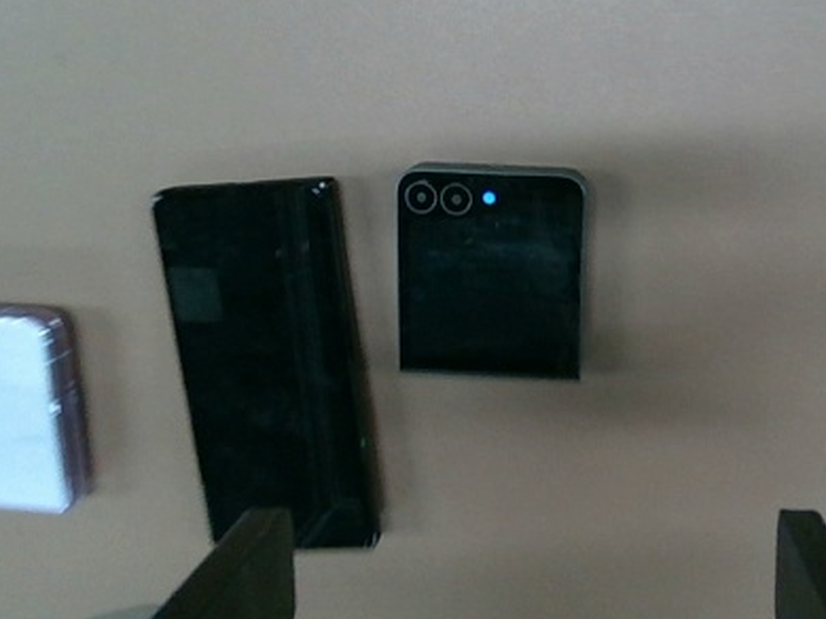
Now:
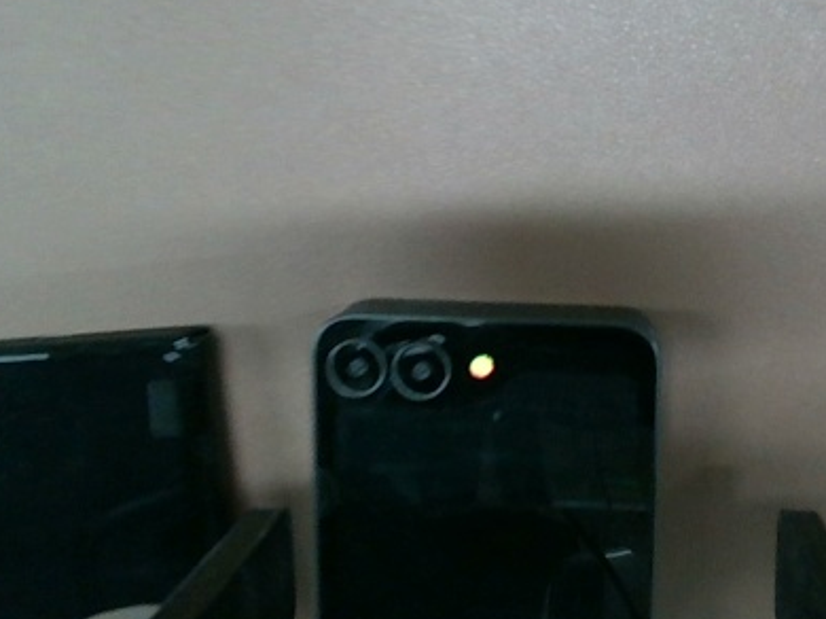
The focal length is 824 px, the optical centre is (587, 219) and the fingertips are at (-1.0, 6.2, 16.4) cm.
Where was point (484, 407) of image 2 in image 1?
[490, 219]
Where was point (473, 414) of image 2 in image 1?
[484, 223]
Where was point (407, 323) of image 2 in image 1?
[448, 173]
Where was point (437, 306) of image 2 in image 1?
[465, 166]
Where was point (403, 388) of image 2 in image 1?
[446, 209]
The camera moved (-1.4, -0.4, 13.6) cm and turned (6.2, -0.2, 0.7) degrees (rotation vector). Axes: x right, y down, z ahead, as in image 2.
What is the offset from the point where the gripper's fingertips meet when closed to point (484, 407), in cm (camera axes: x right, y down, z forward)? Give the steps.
Match in image 1: (490, 219)
Lens distortion: small
Without the rotation = (490, 219) rotated by (-6.2, 0.2, -0.7) degrees = (493, 310)
Parallax in y = 310 − 407 = -97 px
Pixels from centre = 310 − 219 = 91 px
Depth = (focal length × move down − pixels from centre × move ahead) / parallax = (824 × (-0.4) − 91 × 13.6) / (-97) = (-329.6 − 1237.6) / (-97) = -1567.2 / (-97) = 16.2 cm
Right of the camera = (x − centre x) × depth / focal length = (484 − 587) × 16.2 / 824 = -2.0 cm
Down from the camera = (y − centre y) × depth / focal length = (407 − 219) × 16.2 / 824 = 3.7 cm
Offset = (right, down, depth) − fingertips = (-2.0, 3.7, 16.2) − (-1.0, 6.2, 16.4) = (-1.0, -2.5, -0.2) cm
Between the fingers? no
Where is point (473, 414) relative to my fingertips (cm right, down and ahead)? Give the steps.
Match in image 1: (484, 223)
Lens distortion: small
Without the rotation = (484, 223) rotated by (-6.2, 0.2, -0.7) degrees = (487, 314)
Parallax in y = 314 − 414 = -100 px
Pixels from centre = 314 − 219 = 95 px
Depth = (focal length × move down − pixels from centre × move ahead) / parallax = (824 × (-0.4) − 95 × 13.6) / (-100) = (-329.6 − 1292) / (-100) = -1621.6 / (-100) = 16.2 cm
Right of the camera = (x − centre x) × depth / focal length = (473 − 587) × 16.2 / 824 = -2.2 cm
Down from the camera = (y − centre y) × depth / focal length = (414 − 219) × 16.2 / 824 = 3.8 cm
Offset = (right, down, depth) − fingertips = (-2.2, 3.8, 16.2) − (-1.0, 6.2, 16.4) = (-1.2, -2.4, -0.2) cm
Between the fingers? no
